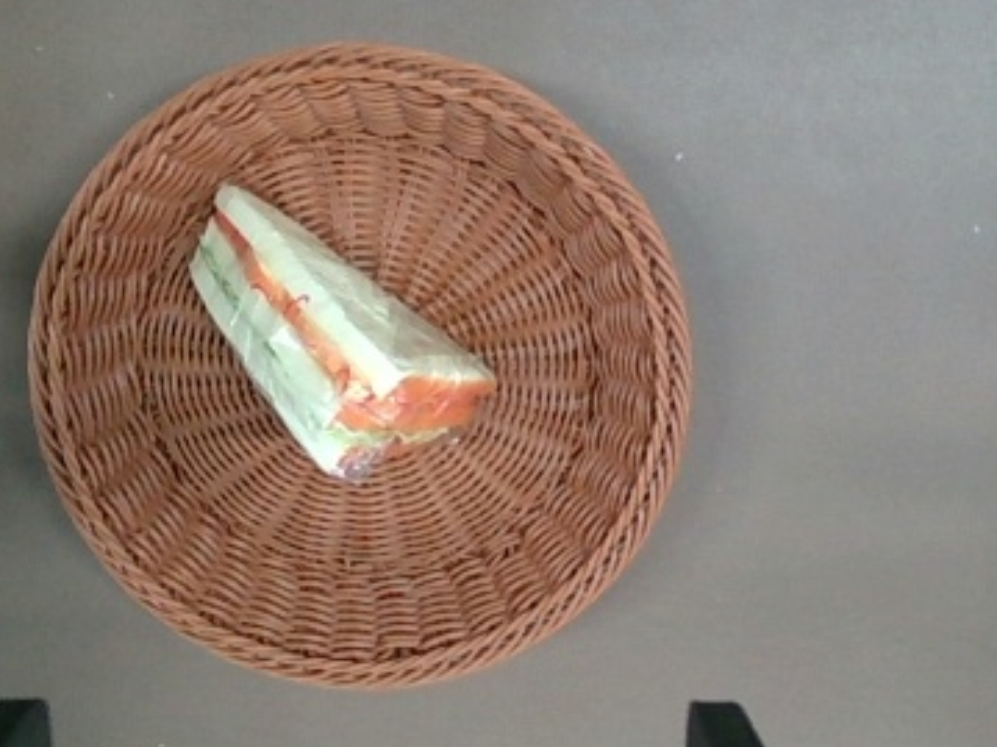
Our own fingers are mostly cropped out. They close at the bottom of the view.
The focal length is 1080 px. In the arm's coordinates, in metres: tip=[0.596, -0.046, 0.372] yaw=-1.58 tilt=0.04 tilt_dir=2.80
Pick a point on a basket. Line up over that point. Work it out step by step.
Basket: pixel (429, 165)
Spot straight below the gripper: (432, 361)
Error right in the picture ≈ -0.004 m
Error up in the picture ≈ 0.077 m
Picture right, in the arm's axes = (cos(yaw), sin(yaw)) = (cos(-1.58), sin(-1.58)) = (-0.009, -1.000)
Picture up, in the arm's axes = (-sin(yaw), cos(yaw)) = (1.000, -0.009)
Move = error right × picture right + error up × picture up = -0.004 × (-0.009, -1.000) + 0.077 × (1.000, -0.009) = (0.077, 0.003) m
New position = tip + move = (0.596, -0.046) + (0.077, 0.003) = (0.673, -0.043) m
Length of the move = √(0.077² + 0.003²) = 0.077 m
Lined up before moving (within 0.02 m)? 0.077 ≥ 0.02, so no
